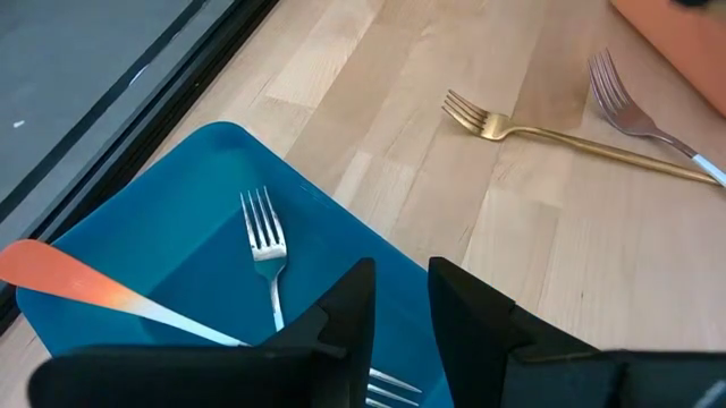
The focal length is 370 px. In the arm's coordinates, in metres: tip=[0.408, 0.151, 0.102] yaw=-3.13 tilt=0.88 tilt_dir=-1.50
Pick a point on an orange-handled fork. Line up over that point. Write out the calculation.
Orange-handled fork: at (79, 288)
Going straight down, the gripper lands at: (399, 341)
Error right in the picture ≈ -0.148 m
Error up in the picture ≈ 0.014 m
Picture right, in the arm's axes = (cos(yaw), sin(yaw)) = (cos(-3.13), sin(-3.13)) = (-1.000, -0.012)
Picture up, in the arm's axes = (-sin(yaw), cos(yaw)) = (0.012, -1.000)
Move = error right × picture right + error up × picture up = -0.148 × (-1.000, -0.012) + 0.014 × (0.012, -1.000) = (0.148, -0.012) m
Target = tip + move = (0.408, 0.151) + (0.148, -0.012) = (0.556, 0.139) m
Distance to move = √(0.148² + (-0.012)²) = 0.148 m
Lined up to begin with (within 0.02 m)? 0.148 ≥ 0.02, so no
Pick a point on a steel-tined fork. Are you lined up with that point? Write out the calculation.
Steel-tined fork: at (267, 243)
Going straight down, the gripper lands at: (399, 341)
Error right in the picture ≈ -0.081 m
Error up in the picture ≈ 0.059 m
Picture right, in the arm's axes = (cos(yaw), sin(yaw)) = (cos(-3.13), sin(-3.13)) = (-1.000, -0.012)
Picture up, in the arm's axes = (-sin(yaw), cos(yaw)) = (0.012, -1.000)
Move = error right × picture right + error up × picture up = -0.081 × (-1.000, -0.012) + 0.059 × (0.012, -1.000) = (0.082, -0.058) m
Target = tip + move = (0.408, 0.151) + (0.082, -0.058) = (0.490, 0.093) m
Distance to move = √(0.082² + (-0.058)²) = 0.100 m
Lined up (within 0.02 m)? 0.100 ≥ 0.02, so no
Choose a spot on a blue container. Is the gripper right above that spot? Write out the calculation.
Blue container: at (171, 285)
Going straight down, the gripper lands at: (399, 341)
Error right in the picture ≈ -0.141 m
Error up in the picture ≈ 0.034 m
Picture right, in the arm's axes = (cos(yaw), sin(yaw)) = (cos(-3.13), sin(-3.13)) = (-1.000, -0.012)
Picture up, in the arm's axes = (-sin(yaw), cos(yaw)) = (0.012, -1.000)
Move = error right × picture right + error up × picture up = -0.141 × (-1.000, -0.012) + 0.034 × (0.012, -1.000) = (0.141, -0.032) m
Target = tip + move = (0.408, 0.151) + (0.141, -0.032) = (0.549, 0.119) m
Distance to move = √(0.141² + (-0.032)²) = 0.145 m
Lined up (within 0.02 m)? 0.145 ≥ 0.02, so no
